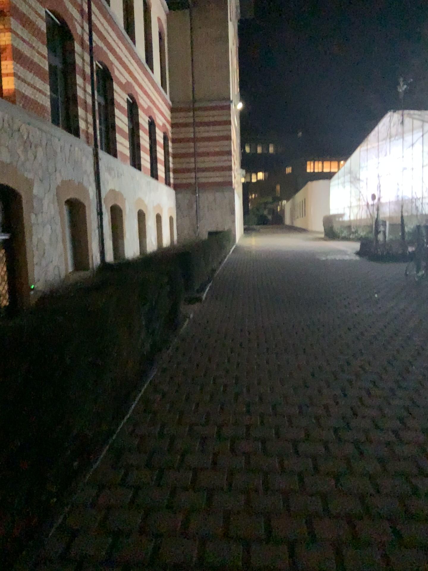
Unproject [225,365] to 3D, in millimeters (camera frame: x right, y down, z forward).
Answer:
(115, 826, 4539)

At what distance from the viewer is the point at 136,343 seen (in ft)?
14.8

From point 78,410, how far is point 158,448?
0.58 m

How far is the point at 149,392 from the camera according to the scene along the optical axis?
153 inches

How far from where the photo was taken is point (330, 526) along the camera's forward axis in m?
2.22

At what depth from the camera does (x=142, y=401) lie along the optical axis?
12.2 ft

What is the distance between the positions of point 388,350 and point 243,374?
65.1 inches

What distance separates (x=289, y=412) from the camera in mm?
3469

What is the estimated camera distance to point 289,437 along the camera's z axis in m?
3.10

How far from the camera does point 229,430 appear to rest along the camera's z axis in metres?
3.20

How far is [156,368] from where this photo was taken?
4523 millimetres

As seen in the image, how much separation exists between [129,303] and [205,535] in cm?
243

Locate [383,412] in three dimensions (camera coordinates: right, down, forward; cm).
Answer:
(123, 96, 344)

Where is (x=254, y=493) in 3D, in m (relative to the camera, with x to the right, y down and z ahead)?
(0.22, 1.12, 2.50)

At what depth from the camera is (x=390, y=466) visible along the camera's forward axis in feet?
8.96

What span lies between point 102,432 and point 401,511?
6.17 feet

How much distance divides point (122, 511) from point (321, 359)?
2.83 m
